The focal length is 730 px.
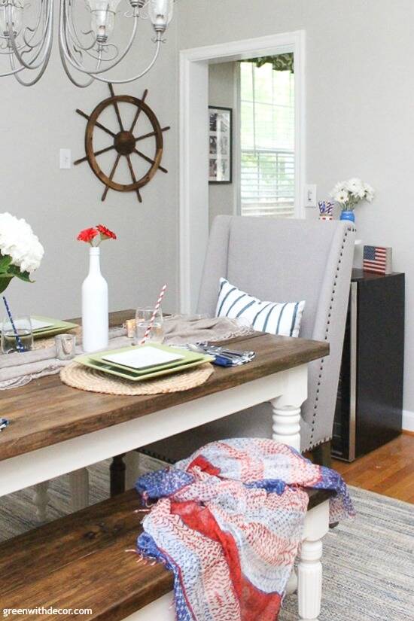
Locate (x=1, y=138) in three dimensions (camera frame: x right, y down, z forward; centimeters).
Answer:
(-107, -90, 382)

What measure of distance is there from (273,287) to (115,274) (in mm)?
2000

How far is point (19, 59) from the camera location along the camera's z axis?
6.03 ft

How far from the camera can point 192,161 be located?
4.71m

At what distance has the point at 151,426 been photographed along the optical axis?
1669 mm

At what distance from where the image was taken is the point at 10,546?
1521 mm

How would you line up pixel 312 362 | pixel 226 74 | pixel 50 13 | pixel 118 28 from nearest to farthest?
pixel 50 13
pixel 312 362
pixel 118 28
pixel 226 74

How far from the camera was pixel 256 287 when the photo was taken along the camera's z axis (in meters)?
2.70

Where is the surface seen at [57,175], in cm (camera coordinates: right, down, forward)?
(-84, -75, 410)

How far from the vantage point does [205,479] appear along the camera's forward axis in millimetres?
1696

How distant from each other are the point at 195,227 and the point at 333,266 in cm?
242

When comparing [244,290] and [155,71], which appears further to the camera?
[155,71]

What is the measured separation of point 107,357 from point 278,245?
3.45 ft

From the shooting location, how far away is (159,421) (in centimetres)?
168

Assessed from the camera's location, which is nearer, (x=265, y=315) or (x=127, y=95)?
(x=265, y=315)

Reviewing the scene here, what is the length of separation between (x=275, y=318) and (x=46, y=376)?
2.96ft

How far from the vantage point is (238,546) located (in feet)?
4.91

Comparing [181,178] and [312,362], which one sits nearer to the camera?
[312,362]

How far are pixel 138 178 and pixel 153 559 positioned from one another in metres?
3.37

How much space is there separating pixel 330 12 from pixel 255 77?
1.62 meters

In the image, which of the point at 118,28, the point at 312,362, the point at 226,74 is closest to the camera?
the point at 312,362

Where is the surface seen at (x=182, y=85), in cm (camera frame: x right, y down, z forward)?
(-16, -143, 465)

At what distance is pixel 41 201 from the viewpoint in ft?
13.3
